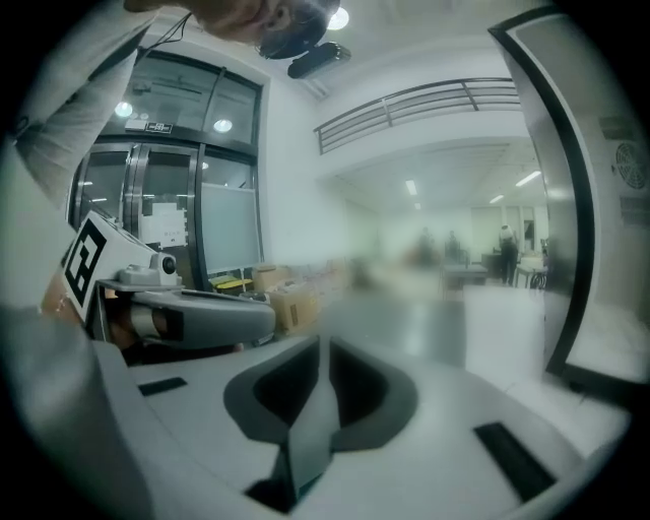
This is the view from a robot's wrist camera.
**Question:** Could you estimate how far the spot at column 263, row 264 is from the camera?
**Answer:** 196 cm

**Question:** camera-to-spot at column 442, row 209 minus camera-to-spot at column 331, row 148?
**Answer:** 303 cm

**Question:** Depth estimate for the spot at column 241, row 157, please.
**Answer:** 207 cm

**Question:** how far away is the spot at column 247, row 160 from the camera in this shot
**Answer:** 218 cm

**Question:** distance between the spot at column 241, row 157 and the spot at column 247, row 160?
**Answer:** 13 cm

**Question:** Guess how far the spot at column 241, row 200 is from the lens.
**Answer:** 216 cm

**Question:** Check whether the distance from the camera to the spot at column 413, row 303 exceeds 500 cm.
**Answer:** No

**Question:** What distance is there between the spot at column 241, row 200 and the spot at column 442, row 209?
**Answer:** 781 cm

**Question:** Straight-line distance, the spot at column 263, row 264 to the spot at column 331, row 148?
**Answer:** 283 cm

